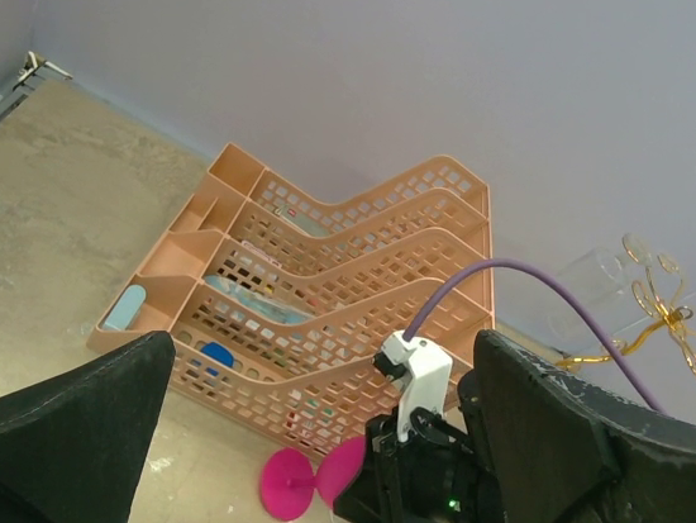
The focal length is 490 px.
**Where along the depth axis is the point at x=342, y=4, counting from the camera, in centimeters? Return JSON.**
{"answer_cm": 63}

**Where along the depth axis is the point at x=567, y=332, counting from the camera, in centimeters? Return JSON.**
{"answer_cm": 107}

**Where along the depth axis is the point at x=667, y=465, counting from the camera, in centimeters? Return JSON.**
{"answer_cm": 6}

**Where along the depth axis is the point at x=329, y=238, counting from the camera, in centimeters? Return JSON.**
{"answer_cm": 68}

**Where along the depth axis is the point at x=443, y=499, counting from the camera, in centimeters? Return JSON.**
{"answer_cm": 34}

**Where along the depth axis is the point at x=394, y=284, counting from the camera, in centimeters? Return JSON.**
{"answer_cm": 60}

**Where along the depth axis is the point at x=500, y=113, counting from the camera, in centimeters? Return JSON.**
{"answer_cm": 72}

